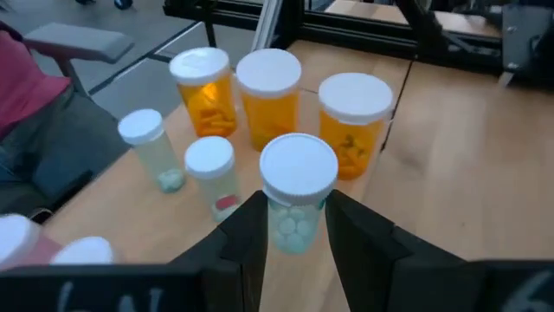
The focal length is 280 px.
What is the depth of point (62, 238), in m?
0.191
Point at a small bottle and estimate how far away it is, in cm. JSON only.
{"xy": [143, 133], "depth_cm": 16.9}
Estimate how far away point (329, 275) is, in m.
0.166
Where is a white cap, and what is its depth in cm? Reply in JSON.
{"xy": [299, 163], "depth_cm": 9.5}
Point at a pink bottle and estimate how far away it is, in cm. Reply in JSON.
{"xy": [28, 248], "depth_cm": 12.6}
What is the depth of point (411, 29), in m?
0.377
